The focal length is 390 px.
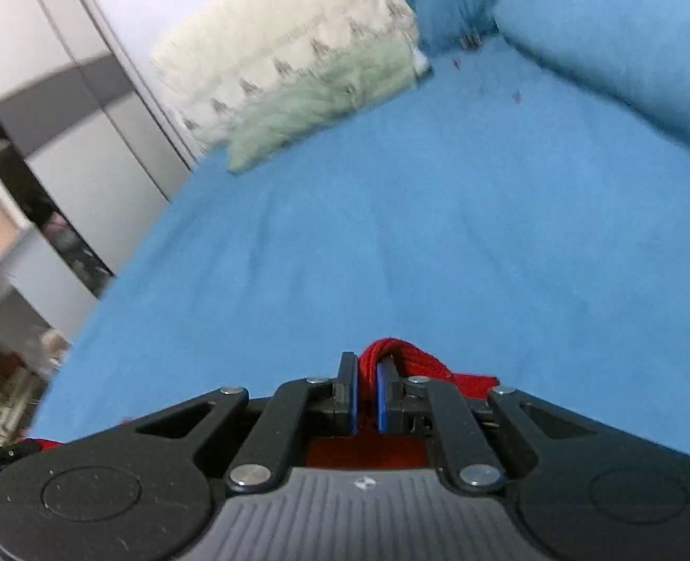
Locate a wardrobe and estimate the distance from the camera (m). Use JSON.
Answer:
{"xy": [70, 104], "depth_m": 1.092}

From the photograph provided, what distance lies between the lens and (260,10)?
116.9 cm

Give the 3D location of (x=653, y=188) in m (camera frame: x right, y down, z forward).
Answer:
(0.304, -0.091, 0.290)

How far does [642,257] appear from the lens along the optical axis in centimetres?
25.7

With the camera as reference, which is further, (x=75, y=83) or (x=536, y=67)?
(x=75, y=83)

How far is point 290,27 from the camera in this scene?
1.189 m

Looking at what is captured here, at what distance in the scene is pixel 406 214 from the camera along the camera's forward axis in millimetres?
495

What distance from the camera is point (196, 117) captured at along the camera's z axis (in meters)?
1.439

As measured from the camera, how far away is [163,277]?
30.14 inches

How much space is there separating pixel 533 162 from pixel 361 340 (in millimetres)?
312

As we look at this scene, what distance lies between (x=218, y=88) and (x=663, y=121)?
1476 mm

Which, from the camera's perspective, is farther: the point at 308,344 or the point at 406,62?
the point at 406,62

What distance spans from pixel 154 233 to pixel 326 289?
0.798m

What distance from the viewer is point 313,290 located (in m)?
0.473

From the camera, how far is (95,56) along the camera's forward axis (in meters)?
1.236

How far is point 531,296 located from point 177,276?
2.132 ft

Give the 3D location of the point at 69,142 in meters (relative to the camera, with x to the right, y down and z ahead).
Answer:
(-0.989, -0.483, 1.078)

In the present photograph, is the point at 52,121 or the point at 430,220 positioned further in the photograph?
the point at 52,121

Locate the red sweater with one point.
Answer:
[414, 356]
